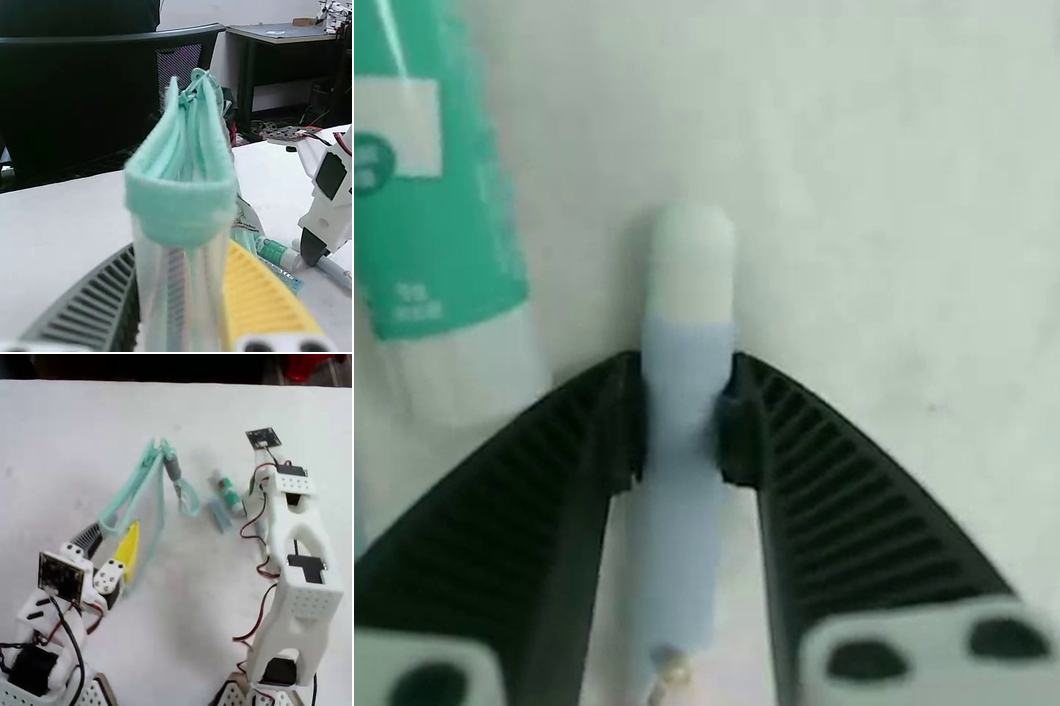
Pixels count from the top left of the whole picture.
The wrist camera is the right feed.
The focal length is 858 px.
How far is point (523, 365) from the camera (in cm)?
14.0
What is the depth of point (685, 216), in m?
0.140
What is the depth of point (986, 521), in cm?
17.0
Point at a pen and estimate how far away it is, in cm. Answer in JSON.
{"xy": [675, 355], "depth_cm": 13.3}
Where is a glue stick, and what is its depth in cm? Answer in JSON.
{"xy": [398, 111], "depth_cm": 12.0}
